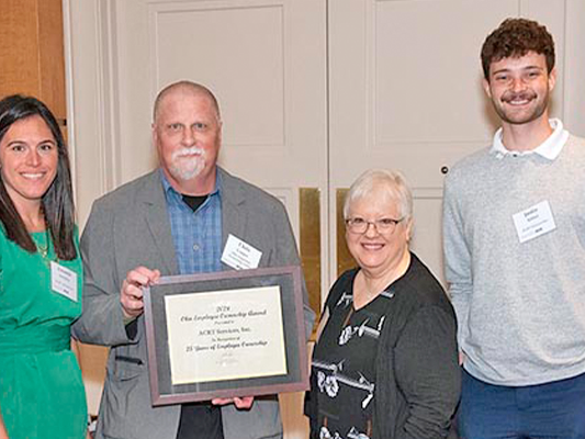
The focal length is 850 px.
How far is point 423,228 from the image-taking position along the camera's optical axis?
437cm

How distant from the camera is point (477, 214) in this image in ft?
8.77

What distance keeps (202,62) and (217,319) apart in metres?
2.39

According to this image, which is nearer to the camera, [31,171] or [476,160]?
[31,171]

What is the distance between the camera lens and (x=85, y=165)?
170 inches

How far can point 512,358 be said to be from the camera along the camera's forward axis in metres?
2.63

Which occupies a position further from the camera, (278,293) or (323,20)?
(323,20)

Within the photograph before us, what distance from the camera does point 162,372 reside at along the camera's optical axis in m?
2.29

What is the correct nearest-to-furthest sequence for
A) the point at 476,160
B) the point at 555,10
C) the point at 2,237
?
the point at 2,237 → the point at 476,160 → the point at 555,10

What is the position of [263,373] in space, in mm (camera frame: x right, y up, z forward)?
(-80, -428, 2350)

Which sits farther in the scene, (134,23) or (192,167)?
(134,23)

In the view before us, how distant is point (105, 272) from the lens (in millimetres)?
2469

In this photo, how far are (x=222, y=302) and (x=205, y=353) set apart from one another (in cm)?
15

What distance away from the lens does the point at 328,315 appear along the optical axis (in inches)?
98.1

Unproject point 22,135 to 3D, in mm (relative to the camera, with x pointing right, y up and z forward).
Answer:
(-751, 234, 2302)

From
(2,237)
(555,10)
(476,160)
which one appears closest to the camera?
(2,237)

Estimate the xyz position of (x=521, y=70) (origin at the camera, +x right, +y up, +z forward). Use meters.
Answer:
(0.68, 0.44, 2.60)

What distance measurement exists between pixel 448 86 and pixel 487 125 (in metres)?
0.27

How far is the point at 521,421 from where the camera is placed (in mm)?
2642

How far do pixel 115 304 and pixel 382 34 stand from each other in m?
2.44

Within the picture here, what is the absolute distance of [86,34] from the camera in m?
4.24

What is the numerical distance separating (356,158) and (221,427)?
2143 mm

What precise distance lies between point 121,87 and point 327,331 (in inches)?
98.8
